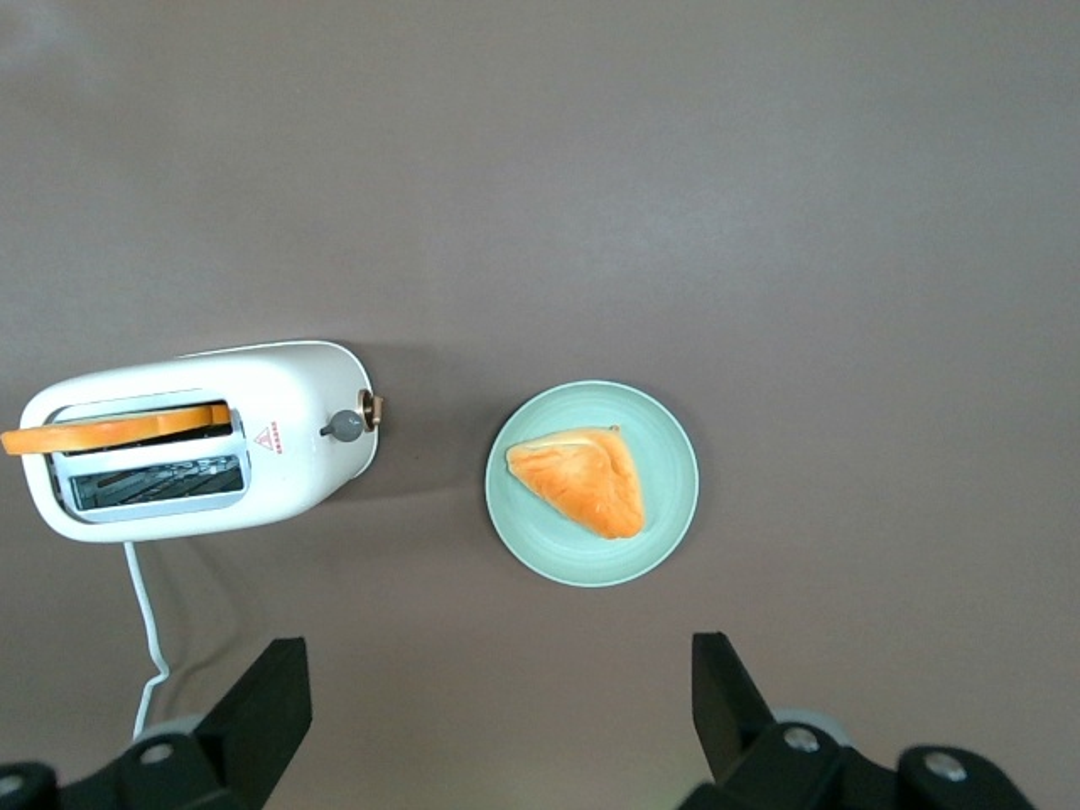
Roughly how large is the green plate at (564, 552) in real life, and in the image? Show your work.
True span ≈ 20.0 cm
Edges: (486, 484), (697, 484)
Apparent span = 697 − 486 = 211 px
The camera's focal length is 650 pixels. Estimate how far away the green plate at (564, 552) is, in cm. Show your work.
Distance = focal length × true span / apparent span = 650 × 20.0 / 211 = 61.6 cm
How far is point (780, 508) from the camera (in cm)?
63.5
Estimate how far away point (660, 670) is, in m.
0.662
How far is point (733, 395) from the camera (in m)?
0.619
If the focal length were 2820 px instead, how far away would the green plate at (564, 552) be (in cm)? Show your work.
Distance = focal length × true span / apparent span = 2820 × 20.0 / 211 = 267.3 cm
